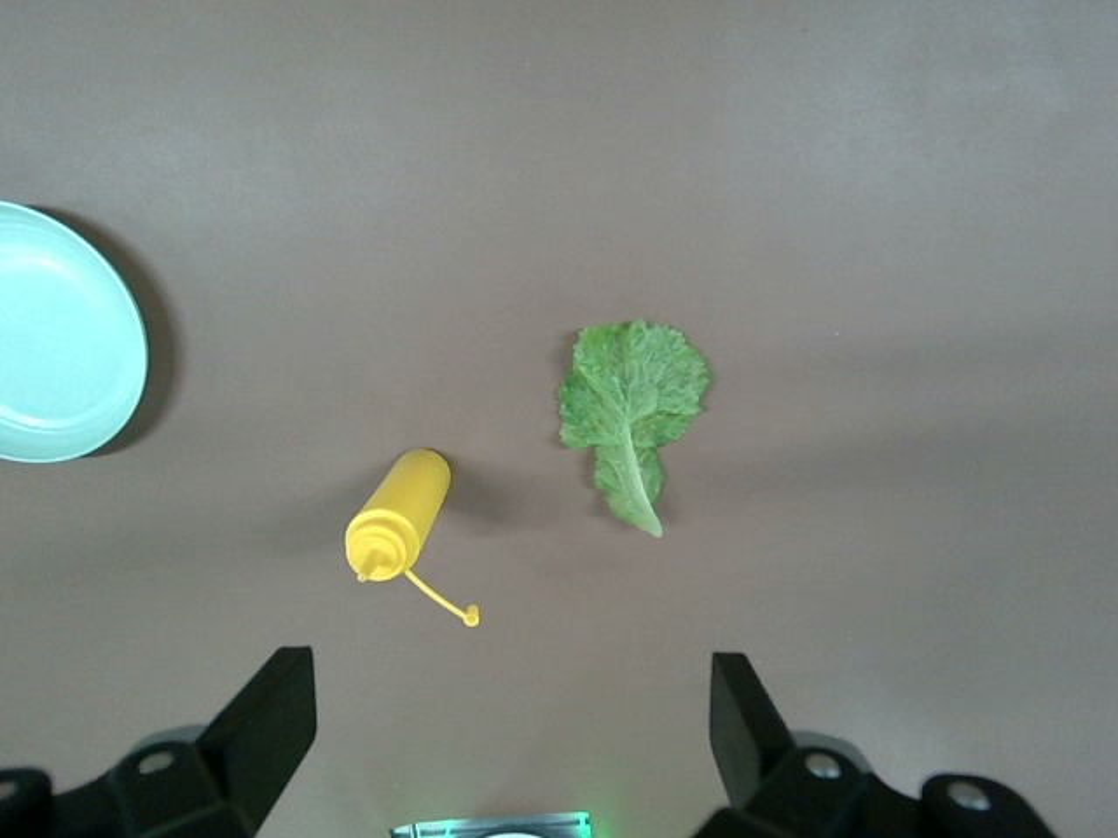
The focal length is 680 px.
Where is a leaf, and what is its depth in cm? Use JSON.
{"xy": [633, 407], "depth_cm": 52.6}
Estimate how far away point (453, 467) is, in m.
0.562
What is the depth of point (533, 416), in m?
0.551
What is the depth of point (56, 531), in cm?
57.5
